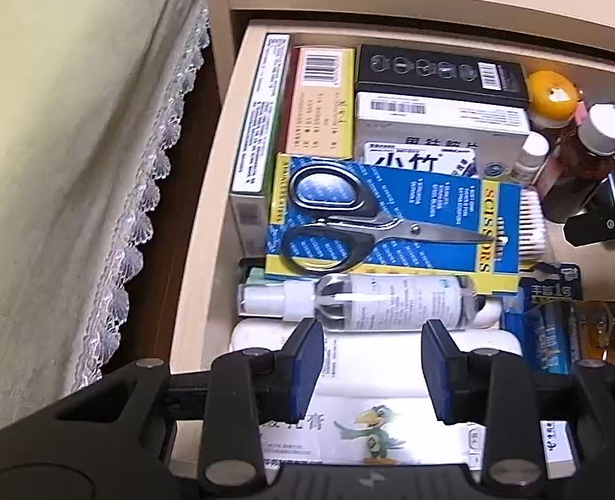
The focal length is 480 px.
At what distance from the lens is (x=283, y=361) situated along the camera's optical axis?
10.8 cm

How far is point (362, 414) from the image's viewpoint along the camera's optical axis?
225 millimetres

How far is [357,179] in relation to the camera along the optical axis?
0.27m

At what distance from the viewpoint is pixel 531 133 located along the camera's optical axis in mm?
316

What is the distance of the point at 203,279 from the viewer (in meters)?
0.23

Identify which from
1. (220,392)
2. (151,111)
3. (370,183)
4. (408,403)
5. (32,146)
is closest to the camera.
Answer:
(220,392)

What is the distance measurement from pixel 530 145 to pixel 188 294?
0.25 m

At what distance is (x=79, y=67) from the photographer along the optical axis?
379mm

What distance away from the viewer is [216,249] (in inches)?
9.25

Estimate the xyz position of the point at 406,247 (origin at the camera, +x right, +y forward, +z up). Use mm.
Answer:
(57, 276, 1)

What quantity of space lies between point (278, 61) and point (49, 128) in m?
0.21

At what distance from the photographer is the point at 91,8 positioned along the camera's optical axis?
394 mm

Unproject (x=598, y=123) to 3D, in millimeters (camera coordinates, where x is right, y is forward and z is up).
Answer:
(180, 255, 78)

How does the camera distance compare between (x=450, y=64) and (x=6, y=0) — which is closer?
(x=450, y=64)

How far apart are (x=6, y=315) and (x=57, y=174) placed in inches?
4.92

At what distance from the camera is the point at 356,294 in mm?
246

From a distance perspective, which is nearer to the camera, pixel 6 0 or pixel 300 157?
pixel 300 157

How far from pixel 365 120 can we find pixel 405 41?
7.4 centimetres

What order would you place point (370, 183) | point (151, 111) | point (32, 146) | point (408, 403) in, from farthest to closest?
1. point (151, 111)
2. point (32, 146)
3. point (370, 183)
4. point (408, 403)

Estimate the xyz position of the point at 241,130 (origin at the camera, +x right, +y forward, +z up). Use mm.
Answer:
(-39, 270, 67)

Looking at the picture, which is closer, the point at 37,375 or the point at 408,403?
the point at 408,403

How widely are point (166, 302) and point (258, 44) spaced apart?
43.9cm

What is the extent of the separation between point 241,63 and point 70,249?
247 millimetres
